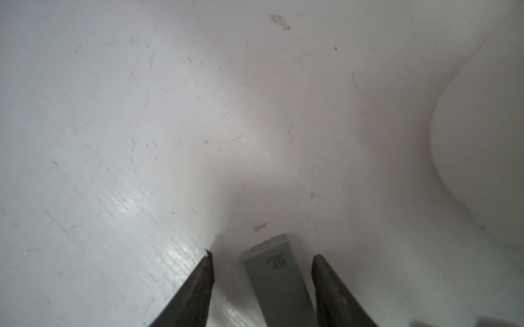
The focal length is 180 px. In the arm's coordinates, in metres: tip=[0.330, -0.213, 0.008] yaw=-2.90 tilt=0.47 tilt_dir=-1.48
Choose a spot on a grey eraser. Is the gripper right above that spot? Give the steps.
Grey eraser: pixel (276, 271)
Going straight down, the gripper lands at: (261, 263)
Offset right in the picture ~ 0.007 m
Offset up in the picture ~ 0.001 m
Picture right, in the arm's axes = (cos(yaw), sin(yaw)) = (cos(-2.90), sin(-2.90)) = (-0.971, -0.239)
Picture up, in the arm's axes = (-sin(yaw), cos(yaw)) = (0.239, -0.971)
Move = offset right * picture right + offset up * picture up = 0.007 * (-0.971, -0.239) + 0.001 * (0.239, -0.971) = (-0.007, -0.003) m
New position = tip + move = (0.330, -0.213) + (-0.007, -0.003) = (0.323, -0.216) m
Length of the move = sqrt((-0.007)**2 + (-0.003)**2) = 0.008 m
Lined up (within 0.02 m)? 0.008 < 0.02, so yes
